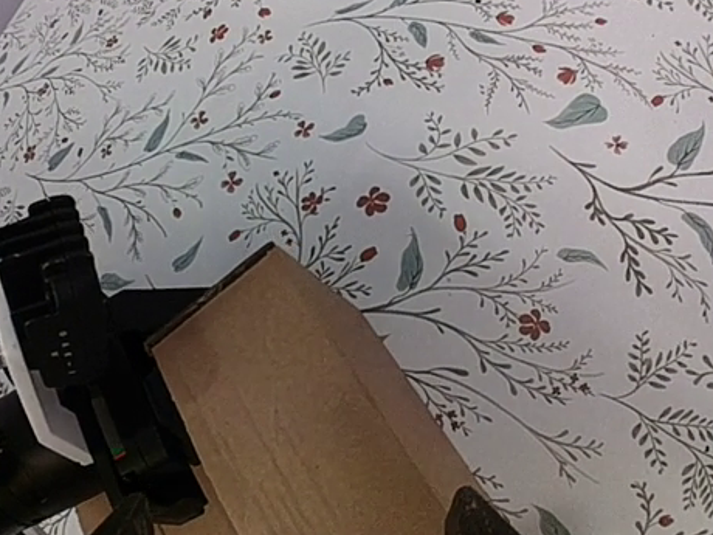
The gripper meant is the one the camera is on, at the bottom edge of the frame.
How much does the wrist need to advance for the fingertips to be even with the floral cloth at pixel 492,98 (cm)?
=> Approx. 21.3 cm.
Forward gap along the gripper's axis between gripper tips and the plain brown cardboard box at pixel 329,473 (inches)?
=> Approx. 1.0 in.
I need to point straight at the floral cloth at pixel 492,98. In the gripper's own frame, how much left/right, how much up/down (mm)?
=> Right by 109 mm / up by 49 mm.
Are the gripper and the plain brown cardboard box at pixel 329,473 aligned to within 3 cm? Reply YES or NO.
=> YES.
